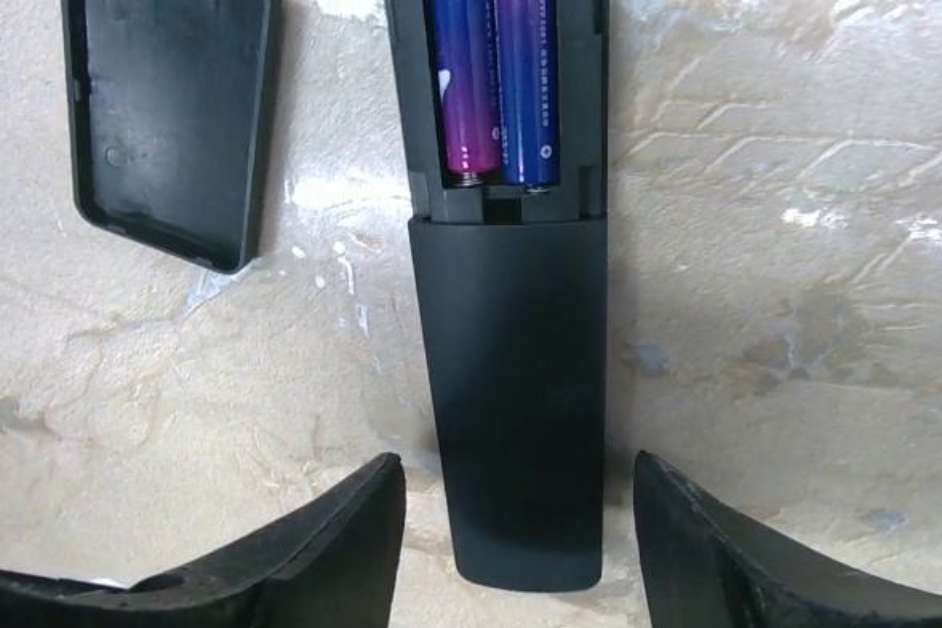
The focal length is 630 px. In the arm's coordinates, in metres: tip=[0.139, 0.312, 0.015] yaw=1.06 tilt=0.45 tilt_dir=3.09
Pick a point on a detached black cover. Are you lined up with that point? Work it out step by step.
Detached black cover: at (171, 80)
Spot straight below the gripper: (518, 468)
Gap right in the picture ≈ -0.066 m
Gap up in the picture ≈ 0.083 m
Picture right, in the arm's axes = (cos(yaw), sin(yaw)) = (cos(1.06), sin(1.06)) = (0.489, 0.872)
Picture up, in the arm's axes = (-sin(yaw), cos(yaw)) = (-0.872, 0.489)
Move = gap right × picture right + gap up × picture up = -0.066 × (0.489, 0.872) + 0.083 × (-0.872, 0.489) = (-0.105, -0.017) m
Goal = tip + move = (0.139, 0.312) + (-0.105, -0.017) = (0.034, 0.295) m
Length of the move = √((-0.105)² + (-0.017)²) = 0.106 m
Lined up (within 0.02 m)? 0.106 ≥ 0.02, so no
